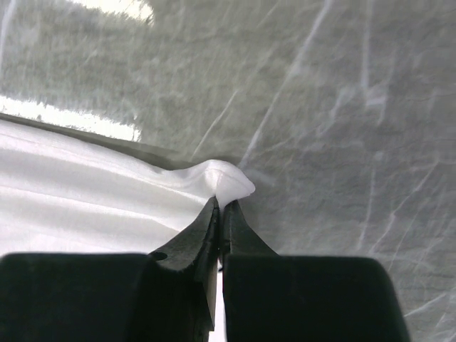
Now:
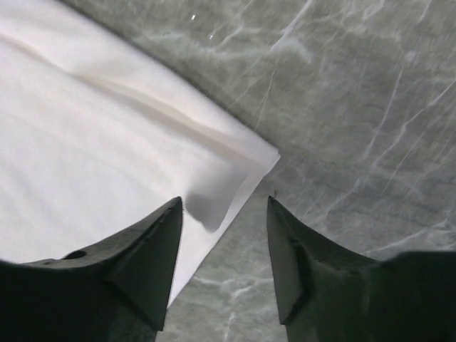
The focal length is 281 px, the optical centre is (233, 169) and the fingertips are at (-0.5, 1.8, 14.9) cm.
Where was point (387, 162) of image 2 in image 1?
[384, 247]
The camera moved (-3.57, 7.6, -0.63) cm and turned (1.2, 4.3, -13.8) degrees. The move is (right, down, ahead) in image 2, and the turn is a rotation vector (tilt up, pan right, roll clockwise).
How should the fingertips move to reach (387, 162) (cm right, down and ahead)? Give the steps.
Match in image 1: (384, 247)
Lens distortion: small
Corrected for the turn = (384, 247) rotated by (-1.2, -4.3, 13.8) degrees = (336, 281)
Parallax in y = 281 - 162 = 119 px
Pixels from centre = 281 - 169 = 112 px
Depth = (focal length × move down - pixels from centre × move ahead) / parallax = (281 × 7.6 - 112 × (-0.63)) / 119 = (2135.6 - (-70.56)) / 119 = 2206.16 / 119 = 18.5 cm
Right of the camera = (x - centre x) × depth / focal length = (387 - 233) × 18.5 / 281 = 10.1 cm
Down from the camera = (y - centre y) × depth / focal length = (162 - 169) × 18.5 / 281 = -0.5 cm
Offset = (right, down, depth) - fingertips = (10.1, -0.5, 18.5) - (-0.5, 1.8, 14.9) = (10.6, -2.3, 3.6) cm
Between the fingers? no
